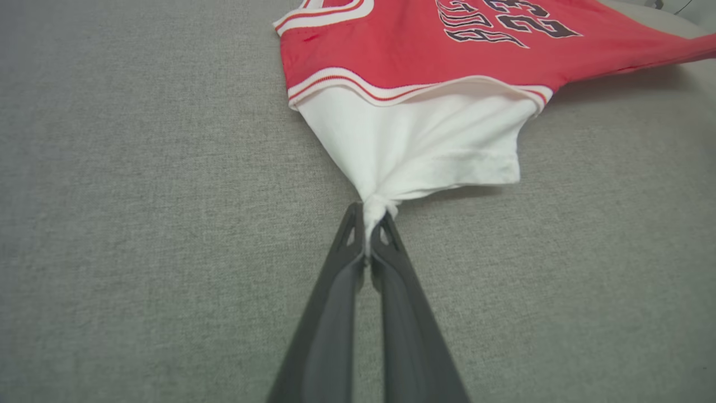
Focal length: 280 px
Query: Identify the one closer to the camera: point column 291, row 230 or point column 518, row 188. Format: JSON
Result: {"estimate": "point column 291, row 230"}
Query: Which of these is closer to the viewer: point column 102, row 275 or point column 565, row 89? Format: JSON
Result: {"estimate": "point column 102, row 275"}
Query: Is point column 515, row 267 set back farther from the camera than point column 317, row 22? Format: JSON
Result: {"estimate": false}
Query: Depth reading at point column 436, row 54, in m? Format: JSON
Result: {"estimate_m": 0.204}
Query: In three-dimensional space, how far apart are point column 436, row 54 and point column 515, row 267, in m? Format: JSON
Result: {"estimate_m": 0.158}
